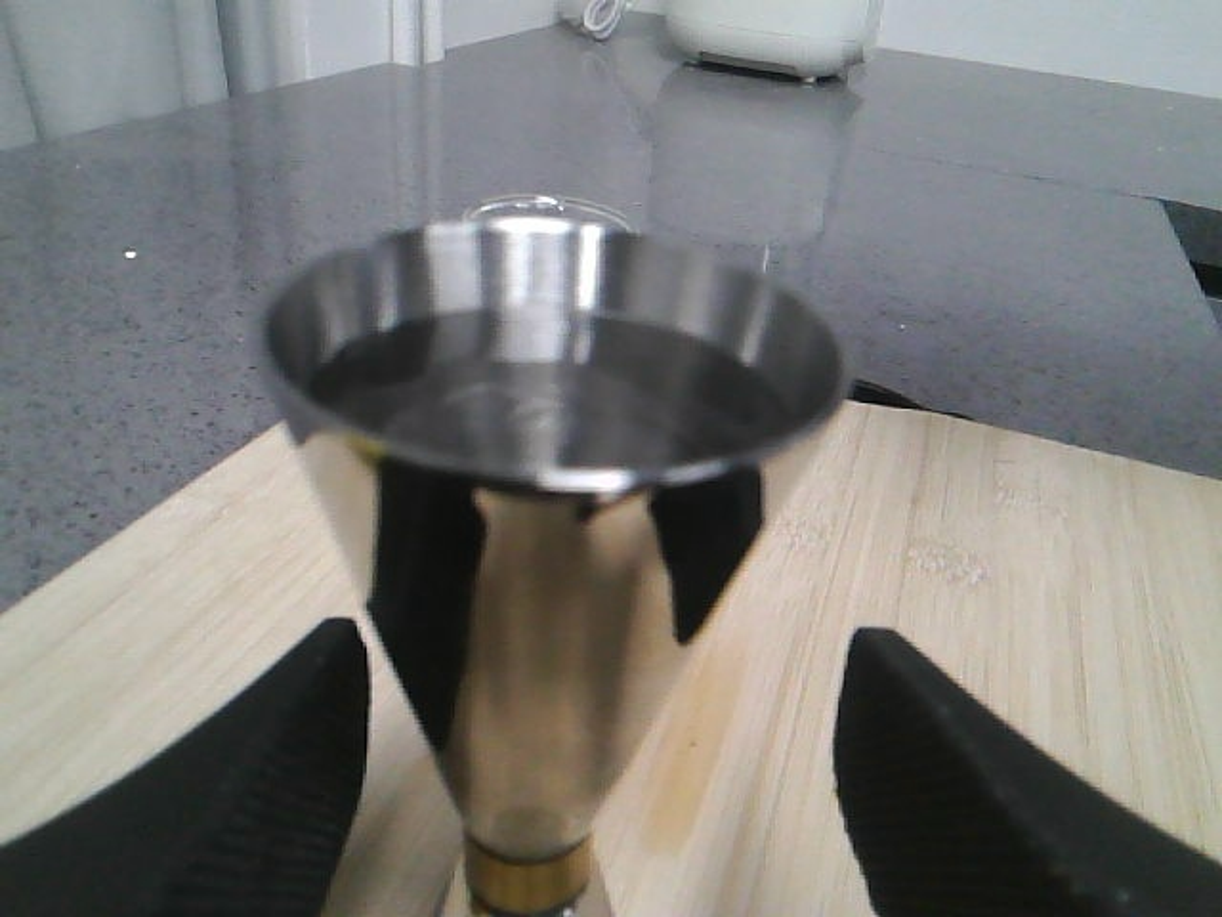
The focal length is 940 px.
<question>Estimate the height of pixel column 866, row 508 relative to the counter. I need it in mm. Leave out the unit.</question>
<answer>20</answer>
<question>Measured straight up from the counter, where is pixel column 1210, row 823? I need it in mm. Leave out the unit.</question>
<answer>20</answer>
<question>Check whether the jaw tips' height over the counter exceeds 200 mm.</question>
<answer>Nope</answer>
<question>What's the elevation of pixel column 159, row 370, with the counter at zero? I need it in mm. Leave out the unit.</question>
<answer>0</answer>
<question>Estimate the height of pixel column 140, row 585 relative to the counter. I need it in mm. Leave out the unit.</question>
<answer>20</answer>
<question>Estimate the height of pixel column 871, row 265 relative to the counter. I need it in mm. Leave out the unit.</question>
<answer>0</answer>
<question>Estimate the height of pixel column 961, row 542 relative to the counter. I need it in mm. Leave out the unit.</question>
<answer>20</answer>
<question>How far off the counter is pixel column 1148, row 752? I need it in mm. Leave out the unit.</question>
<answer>20</answer>
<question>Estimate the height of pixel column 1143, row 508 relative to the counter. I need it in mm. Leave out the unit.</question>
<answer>21</answer>
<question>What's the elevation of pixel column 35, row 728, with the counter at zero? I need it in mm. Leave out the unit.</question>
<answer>19</answer>
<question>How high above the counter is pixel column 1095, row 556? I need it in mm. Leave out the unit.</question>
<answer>20</answer>
